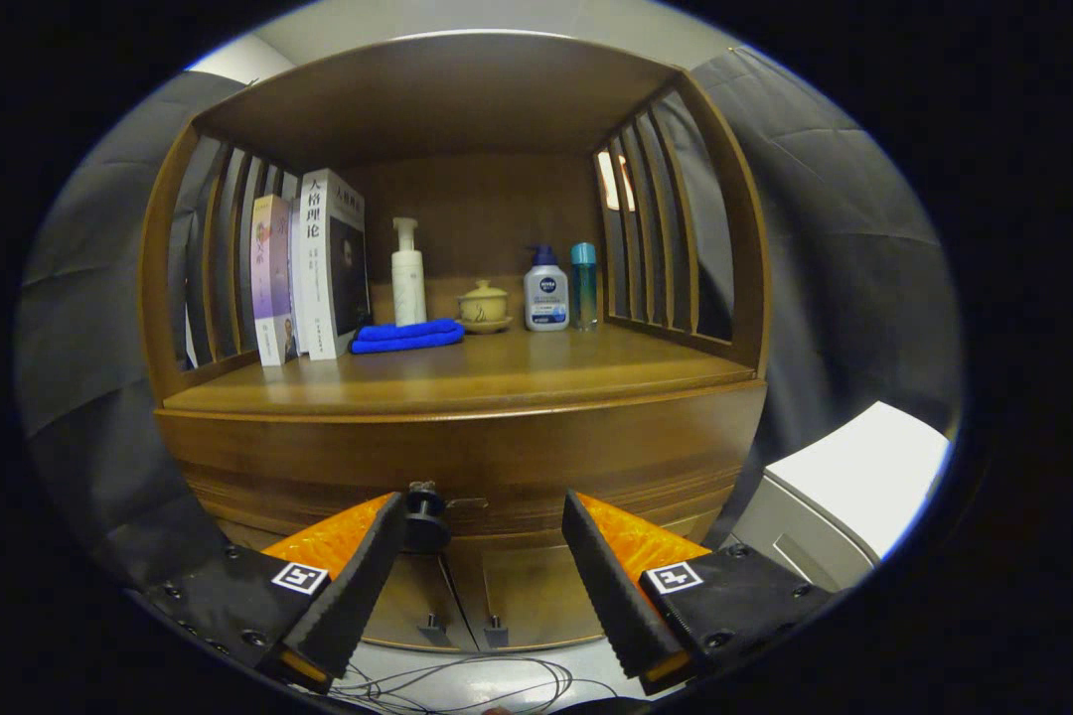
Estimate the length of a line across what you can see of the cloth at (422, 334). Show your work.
Physical span: about 13.1 cm
Edge pixels: (353, 341), (463, 331)
Span in the image = sqrt((463 - 353)^2 + (341 - 331)^2) = 110 px
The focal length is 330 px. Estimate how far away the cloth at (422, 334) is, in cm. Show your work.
Distance = focal length * physical span / span in the image = 330 * 13.1 / 110 = 39.3 cm
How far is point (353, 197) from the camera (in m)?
0.378
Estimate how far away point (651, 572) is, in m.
0.066
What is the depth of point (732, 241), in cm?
19.8
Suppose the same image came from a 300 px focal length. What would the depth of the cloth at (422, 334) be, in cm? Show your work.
Distance = focal length * physical span / span in the image = 300 * 13.1 / 110 = 35.7 cm
